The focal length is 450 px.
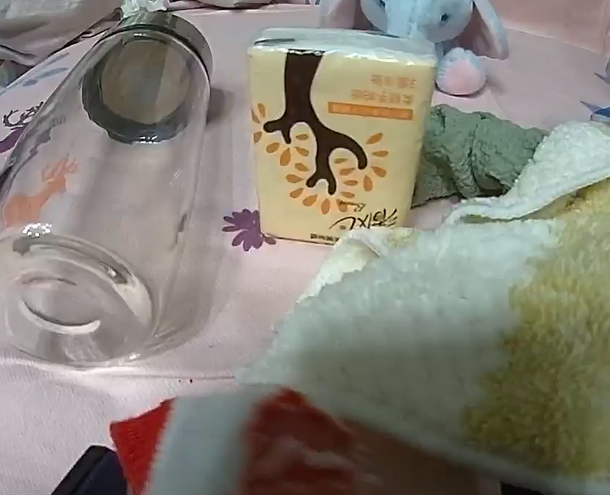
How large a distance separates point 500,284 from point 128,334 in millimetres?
98

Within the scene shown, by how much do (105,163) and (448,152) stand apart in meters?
0.16

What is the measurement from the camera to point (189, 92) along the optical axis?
21.3 cm

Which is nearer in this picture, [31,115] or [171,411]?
[171,411]

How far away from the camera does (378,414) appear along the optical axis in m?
0.09

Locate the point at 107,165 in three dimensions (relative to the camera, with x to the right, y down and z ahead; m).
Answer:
(-0.096, -0.043, 0.204)

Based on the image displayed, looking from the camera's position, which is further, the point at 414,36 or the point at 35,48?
the point at 35,48

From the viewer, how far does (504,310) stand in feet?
0.29

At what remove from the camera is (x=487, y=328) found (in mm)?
87

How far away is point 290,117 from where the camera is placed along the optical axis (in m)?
0.13

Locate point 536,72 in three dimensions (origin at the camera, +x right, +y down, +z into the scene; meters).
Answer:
(0.186, -0.152, 0.319)

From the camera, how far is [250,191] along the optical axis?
186 mm

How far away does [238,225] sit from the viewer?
0.17 meters

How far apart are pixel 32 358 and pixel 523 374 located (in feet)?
0.45

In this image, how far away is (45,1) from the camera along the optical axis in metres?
0.34

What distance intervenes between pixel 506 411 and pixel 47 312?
116mm

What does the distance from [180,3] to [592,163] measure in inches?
17.67

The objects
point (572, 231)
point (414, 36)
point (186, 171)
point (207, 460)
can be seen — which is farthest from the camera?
point (414, 36)

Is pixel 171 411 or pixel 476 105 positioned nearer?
pixel 171 411

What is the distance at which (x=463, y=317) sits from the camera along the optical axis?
0.296ft

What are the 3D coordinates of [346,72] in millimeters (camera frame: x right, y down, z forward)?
(11, -48, 117)

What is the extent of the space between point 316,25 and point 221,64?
0.408ft

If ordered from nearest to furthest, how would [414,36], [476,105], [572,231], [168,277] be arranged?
1. [572,231]
2. [168,277]
3. [414,36]
4. [476,105]
